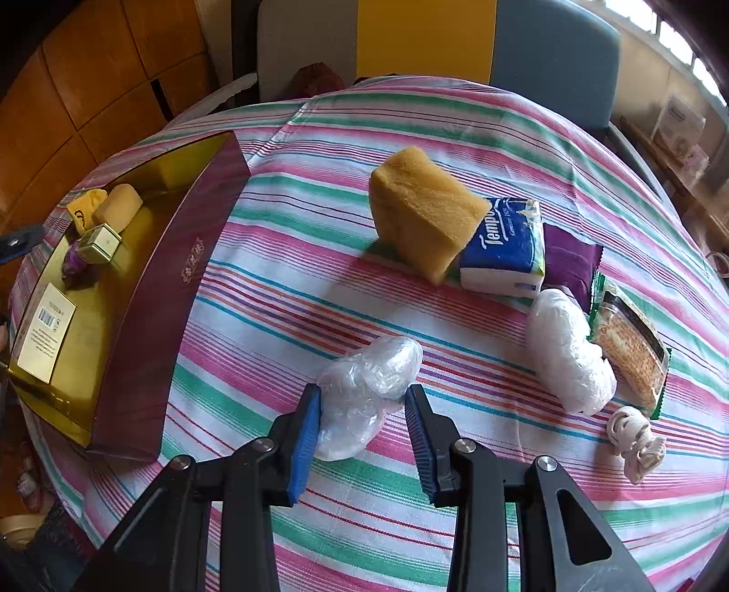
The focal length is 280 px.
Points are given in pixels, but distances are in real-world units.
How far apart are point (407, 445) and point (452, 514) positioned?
0.155 feet

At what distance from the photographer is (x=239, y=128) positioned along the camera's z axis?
0.318 m

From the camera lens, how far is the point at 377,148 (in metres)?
0.256

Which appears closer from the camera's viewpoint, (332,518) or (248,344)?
(332,518)

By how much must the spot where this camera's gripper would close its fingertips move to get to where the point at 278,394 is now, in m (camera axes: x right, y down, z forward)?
(-0.048, 0.007, 0.019)

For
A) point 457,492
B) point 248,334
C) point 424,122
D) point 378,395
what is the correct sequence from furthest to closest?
point 424,122
point 248,334
point 378,395
point 457,492

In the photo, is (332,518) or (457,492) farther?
(332,518)

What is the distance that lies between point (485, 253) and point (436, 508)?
147mm

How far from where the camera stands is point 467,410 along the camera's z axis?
141 millimetres

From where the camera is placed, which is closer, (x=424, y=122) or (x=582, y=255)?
(x=582, y=255)

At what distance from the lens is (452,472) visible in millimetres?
69

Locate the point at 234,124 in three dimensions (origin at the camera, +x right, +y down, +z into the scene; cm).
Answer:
(-19.8, -29.8, 32.7)

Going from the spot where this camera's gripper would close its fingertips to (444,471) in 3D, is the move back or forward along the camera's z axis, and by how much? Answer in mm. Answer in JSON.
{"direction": "back", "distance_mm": 60}

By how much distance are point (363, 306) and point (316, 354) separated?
0.133 ft

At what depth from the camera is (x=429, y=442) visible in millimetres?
81

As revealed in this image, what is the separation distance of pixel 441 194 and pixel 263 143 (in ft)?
0.903

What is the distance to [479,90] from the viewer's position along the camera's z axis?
0.250 m

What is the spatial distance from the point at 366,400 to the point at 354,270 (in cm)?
10.0

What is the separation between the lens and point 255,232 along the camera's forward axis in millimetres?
203

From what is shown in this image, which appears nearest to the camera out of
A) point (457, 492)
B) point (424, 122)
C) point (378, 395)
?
point (457, 492)

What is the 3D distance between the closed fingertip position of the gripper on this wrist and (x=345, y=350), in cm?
3.6

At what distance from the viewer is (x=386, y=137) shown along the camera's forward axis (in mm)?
264

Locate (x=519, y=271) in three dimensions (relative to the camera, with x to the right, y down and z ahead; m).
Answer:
(0.091, -0.026, 0.143)

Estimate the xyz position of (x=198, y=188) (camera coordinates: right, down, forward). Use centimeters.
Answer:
(-11.9, -9.2, 16.2)

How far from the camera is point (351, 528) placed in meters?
0.113

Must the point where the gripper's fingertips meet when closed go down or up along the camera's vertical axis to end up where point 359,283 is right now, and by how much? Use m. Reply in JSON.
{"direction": "up", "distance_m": 0.058}

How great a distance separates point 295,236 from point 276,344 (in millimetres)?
85
